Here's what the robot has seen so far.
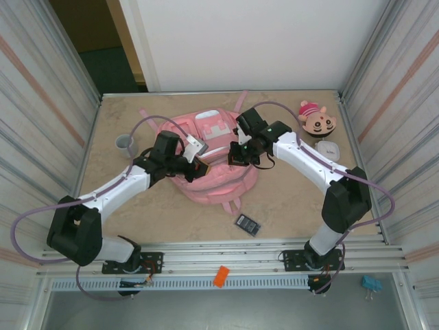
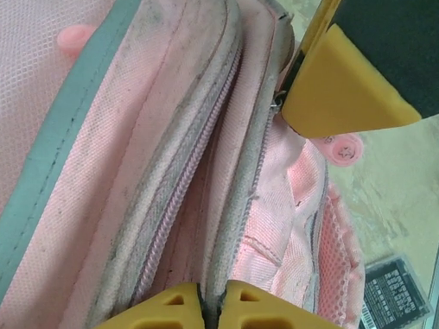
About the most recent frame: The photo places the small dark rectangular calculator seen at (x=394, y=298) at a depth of 28.8 centimetres.
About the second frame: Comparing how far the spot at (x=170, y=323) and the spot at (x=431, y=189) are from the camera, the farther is the spot at (x=431, y=189).
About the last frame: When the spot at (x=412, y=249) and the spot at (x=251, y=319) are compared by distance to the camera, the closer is the spot at (x=251, y=319).
